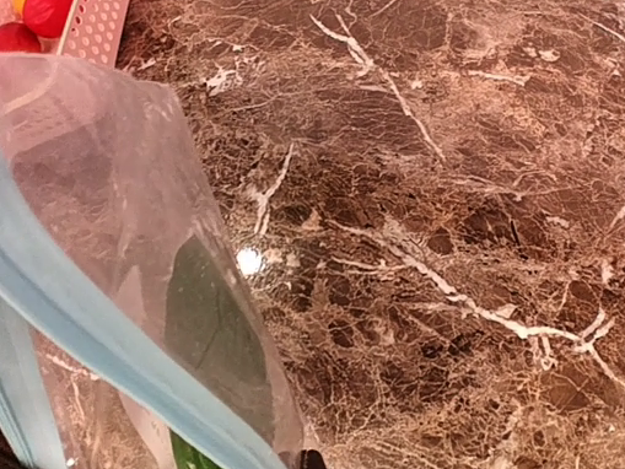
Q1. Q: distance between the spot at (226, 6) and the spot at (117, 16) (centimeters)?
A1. 12.7 centimeters

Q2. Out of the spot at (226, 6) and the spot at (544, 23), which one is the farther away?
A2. the spot at (226, 6)

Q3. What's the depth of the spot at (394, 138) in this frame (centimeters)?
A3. 28.1 centimeters

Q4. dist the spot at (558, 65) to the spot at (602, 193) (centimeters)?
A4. 10.2 centimeters

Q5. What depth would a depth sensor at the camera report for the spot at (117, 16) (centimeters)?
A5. 37.2 centimeters

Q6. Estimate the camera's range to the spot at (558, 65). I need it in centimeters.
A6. 26.3 centimeters

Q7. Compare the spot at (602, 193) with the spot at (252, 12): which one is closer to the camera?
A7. the spot at (602, 193)

